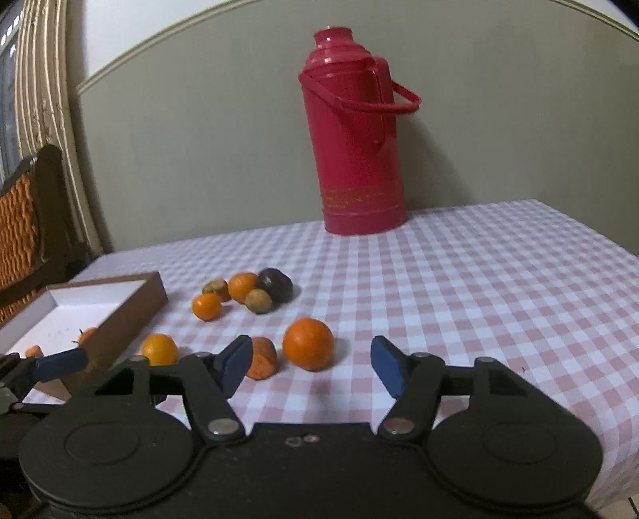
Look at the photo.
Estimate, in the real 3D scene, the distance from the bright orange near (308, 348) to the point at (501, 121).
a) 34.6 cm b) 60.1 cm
b
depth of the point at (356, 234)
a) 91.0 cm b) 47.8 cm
b
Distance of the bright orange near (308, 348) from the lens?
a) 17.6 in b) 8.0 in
b
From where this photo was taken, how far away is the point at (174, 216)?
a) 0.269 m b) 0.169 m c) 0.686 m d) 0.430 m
c
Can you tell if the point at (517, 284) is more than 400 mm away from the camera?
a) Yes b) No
b
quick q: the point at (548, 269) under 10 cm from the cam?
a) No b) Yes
a
